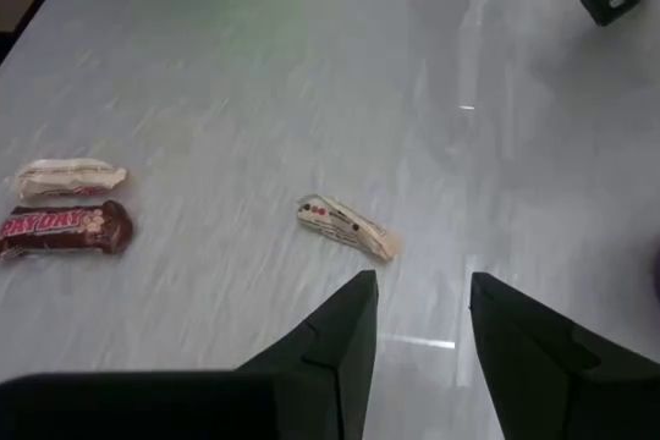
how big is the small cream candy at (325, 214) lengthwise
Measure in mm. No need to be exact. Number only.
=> 78
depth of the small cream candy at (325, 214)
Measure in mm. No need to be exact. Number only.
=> 275
